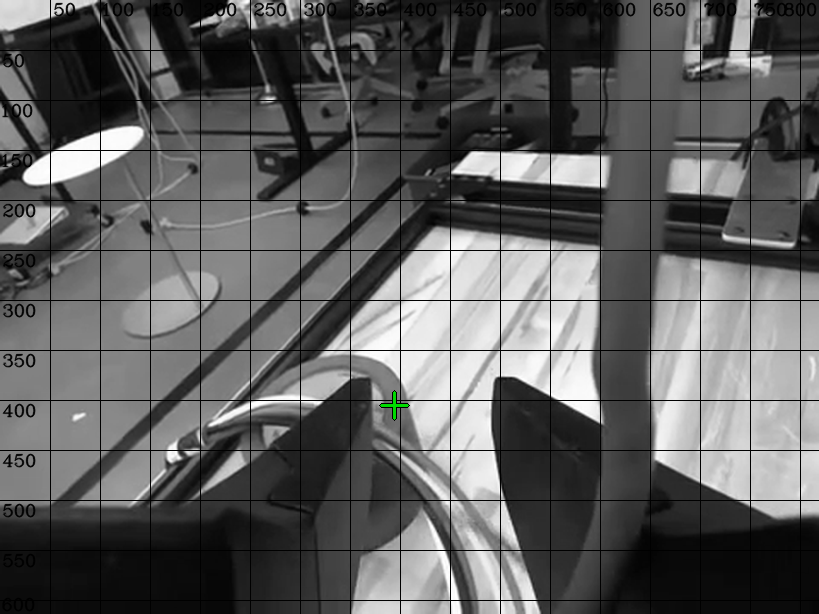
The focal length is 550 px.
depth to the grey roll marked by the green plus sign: 332 mm
